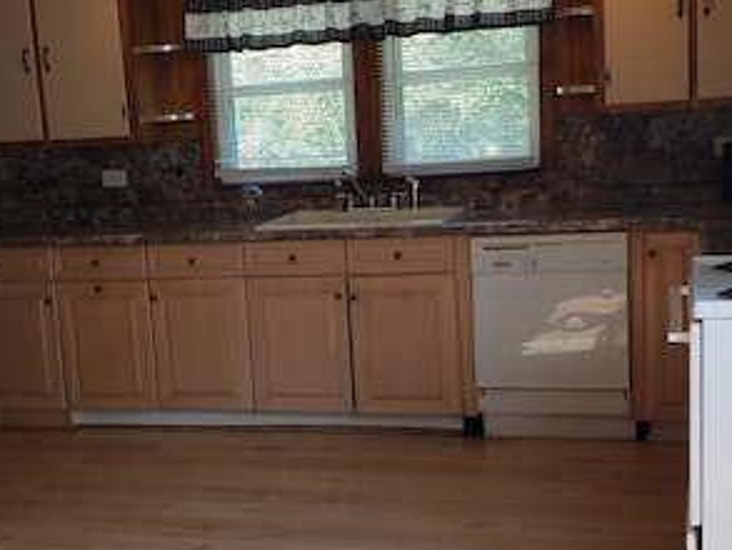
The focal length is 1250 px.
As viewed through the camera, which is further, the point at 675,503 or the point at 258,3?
the point at 258,3

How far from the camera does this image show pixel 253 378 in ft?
17.2

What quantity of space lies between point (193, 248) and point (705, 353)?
2.79 meters

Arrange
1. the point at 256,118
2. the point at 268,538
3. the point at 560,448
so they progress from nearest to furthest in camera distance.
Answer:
the point at 268,538 < the point at 560,448 < the point at 256,118

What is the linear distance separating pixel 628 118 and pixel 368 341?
1438 millimetres

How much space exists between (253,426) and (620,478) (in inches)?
65.1

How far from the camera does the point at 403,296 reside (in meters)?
5.02

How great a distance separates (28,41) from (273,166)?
4.11 ft

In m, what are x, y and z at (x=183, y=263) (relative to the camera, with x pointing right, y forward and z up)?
(-0.77, 5.24, 0.05)

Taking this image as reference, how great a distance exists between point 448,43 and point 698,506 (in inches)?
121

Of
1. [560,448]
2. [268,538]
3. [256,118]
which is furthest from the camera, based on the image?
[256,118]

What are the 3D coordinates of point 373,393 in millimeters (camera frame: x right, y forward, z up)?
(29, 5124, -488)

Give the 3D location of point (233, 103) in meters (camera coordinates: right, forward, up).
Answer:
(-0.62, 5.81, 0.79)

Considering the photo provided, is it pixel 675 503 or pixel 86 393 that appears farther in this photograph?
pixel 86 393

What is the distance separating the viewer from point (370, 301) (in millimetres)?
5059

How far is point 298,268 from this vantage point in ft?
16.8

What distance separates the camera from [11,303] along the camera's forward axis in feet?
17.8

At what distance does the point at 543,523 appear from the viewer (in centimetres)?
395

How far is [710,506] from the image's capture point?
9.47 feet

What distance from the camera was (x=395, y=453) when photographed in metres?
4.81

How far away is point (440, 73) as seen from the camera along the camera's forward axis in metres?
5.56

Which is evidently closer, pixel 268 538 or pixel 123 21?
pixel 268 538

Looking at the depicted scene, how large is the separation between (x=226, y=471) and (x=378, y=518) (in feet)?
2.80
